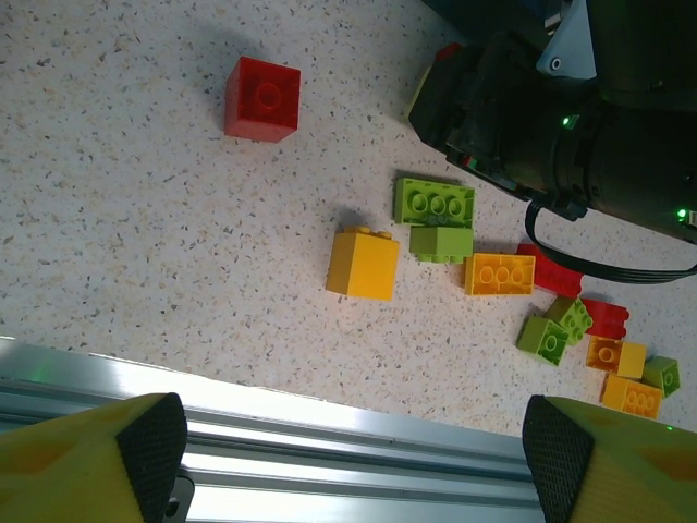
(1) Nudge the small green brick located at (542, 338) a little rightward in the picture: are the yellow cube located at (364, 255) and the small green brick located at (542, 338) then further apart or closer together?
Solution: further apart
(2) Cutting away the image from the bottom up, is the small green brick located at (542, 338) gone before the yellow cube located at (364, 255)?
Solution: yes
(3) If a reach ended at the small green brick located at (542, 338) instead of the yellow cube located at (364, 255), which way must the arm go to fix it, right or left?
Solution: left
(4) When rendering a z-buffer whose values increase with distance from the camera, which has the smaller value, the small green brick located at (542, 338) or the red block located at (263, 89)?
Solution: the red block
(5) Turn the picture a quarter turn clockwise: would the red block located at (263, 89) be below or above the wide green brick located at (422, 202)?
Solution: above
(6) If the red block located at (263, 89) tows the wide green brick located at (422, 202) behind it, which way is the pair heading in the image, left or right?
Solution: left
